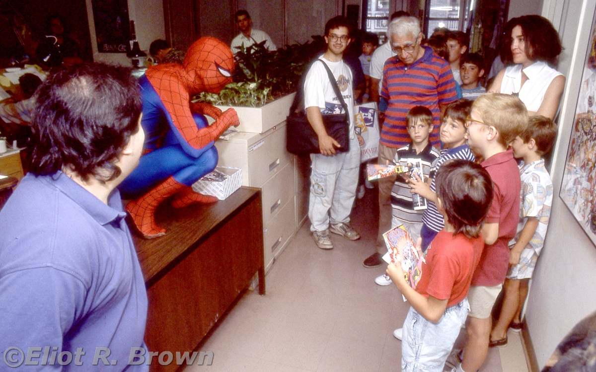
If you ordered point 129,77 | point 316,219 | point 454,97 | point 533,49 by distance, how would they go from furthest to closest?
1. point 316,219
2. point 454,97
3. point 533,49
4. point 129,77

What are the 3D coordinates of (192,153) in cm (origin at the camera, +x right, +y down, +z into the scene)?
(-47, -14, 180)

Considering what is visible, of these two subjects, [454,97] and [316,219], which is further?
[316,219]

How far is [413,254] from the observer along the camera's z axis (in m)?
1.55

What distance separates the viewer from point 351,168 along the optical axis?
3113mm

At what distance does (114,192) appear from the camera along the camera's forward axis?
3.66 feet

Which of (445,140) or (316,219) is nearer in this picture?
(445,140)

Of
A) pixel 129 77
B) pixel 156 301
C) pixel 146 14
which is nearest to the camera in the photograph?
pixel 129 77

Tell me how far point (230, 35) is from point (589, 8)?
6178 millimetres

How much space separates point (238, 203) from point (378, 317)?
1.07 metres

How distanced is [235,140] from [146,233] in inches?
34.0

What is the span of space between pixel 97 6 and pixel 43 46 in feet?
8.47

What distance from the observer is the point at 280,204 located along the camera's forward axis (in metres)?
3.02

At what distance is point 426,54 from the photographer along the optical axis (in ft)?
8.41

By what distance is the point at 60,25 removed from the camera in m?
4.90

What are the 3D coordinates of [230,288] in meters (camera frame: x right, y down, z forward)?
(-0.37, 0.55, 2.20)

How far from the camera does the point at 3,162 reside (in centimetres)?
253

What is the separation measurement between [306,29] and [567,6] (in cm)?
523

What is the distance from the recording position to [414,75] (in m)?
2.55

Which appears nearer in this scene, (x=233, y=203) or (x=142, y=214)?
(x=142, y=214)

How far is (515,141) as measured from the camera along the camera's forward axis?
188 centimetres

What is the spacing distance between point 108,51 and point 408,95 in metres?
4.97

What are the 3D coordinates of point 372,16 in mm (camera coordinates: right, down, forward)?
(1374, -3142, 7496)
